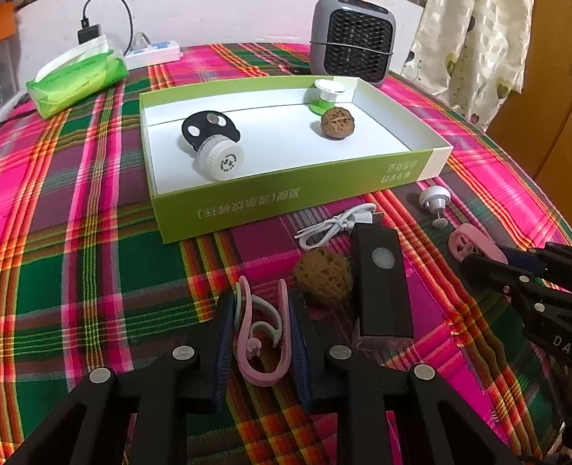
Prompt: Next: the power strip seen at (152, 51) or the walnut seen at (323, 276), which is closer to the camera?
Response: The walnut, by the look of it.

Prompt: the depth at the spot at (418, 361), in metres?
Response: The depth is 0.121 m.

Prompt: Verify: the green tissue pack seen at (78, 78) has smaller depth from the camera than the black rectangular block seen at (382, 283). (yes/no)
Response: no

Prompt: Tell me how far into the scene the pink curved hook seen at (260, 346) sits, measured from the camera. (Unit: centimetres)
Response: It's 10.9 cm away.

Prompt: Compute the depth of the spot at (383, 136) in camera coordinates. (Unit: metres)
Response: The camera is 0.260 m from the spot at (383, 136).

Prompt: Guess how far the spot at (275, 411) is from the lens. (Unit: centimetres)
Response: The depth is 10.0 cm.

